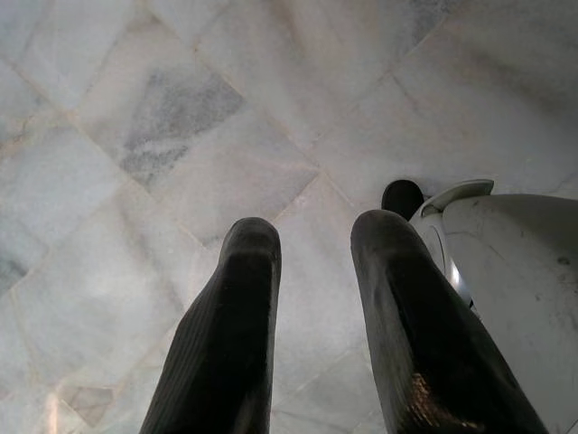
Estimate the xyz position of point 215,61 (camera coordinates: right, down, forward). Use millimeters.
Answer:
(-132, -268, 633)

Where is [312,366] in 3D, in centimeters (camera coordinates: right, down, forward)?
(3.6, 27.1, 66.3)

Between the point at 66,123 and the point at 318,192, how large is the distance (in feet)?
1.60

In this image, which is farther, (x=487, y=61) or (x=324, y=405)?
(x=324, y=405)

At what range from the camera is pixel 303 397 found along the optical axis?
2.204ft

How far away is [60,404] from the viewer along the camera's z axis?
751 millimetres

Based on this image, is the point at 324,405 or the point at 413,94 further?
the point at 324,405

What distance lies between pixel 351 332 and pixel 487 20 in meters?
0.55

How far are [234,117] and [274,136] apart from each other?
0.254ft

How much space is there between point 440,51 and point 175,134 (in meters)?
0.46

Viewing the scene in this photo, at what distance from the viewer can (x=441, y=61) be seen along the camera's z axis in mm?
584

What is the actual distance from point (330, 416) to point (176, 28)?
2.437 ft

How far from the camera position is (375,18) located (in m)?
0.59

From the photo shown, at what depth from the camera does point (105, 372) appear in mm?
728

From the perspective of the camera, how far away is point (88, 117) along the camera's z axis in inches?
26.58

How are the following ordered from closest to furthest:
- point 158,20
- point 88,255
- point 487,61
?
point 487,61, point 158,20, point 88,255

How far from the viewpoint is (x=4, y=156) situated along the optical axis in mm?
709

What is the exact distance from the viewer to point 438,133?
1.951ft

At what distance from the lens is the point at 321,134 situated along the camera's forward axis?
62.0 centimetres

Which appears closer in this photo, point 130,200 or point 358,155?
point 358,155

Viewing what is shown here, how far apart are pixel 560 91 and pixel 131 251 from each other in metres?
0.77

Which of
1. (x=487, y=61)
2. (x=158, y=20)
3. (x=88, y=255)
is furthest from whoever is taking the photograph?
(x=88, y=255)

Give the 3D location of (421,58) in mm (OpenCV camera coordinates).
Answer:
(207, -254, 588)
